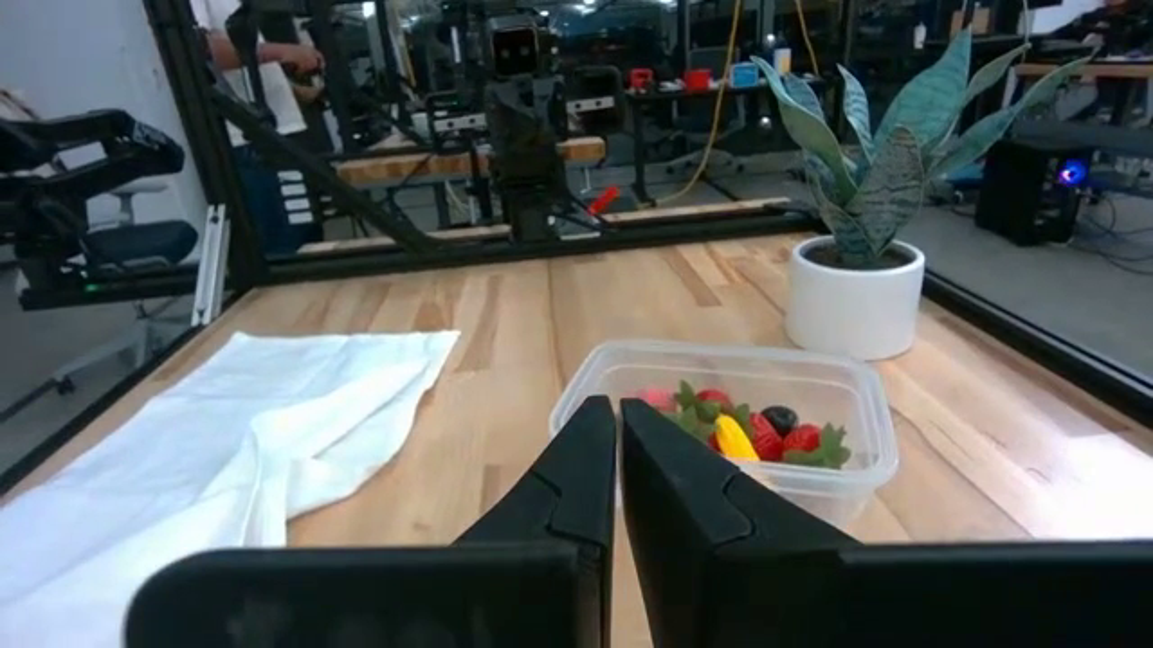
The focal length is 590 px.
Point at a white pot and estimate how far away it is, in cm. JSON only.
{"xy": [851, 317], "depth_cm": 45.8}
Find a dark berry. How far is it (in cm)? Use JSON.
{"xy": [782, 416], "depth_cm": 36.1}
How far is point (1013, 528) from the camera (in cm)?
29.3
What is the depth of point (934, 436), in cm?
36.5
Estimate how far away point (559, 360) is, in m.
0.495
